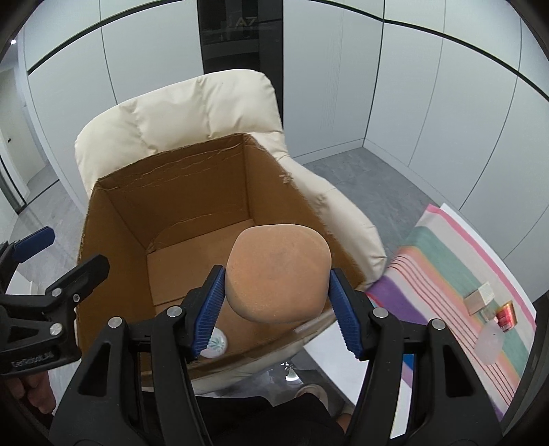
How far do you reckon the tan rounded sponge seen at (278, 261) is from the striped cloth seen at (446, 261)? They're about 45.1 centimeters apart.
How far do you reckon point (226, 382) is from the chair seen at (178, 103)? They're about 57.8 centimeters apart.
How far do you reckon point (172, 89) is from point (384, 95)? They're about 134.0 centimeters apart.
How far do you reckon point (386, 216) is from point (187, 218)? They're about 101.1 centimeters apart.
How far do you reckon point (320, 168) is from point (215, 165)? They're about 107.4 centimeters apart.
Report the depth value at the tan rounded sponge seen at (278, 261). The tan rounded sponge seen at (278, 261) sits about 11.4 centimeters away.
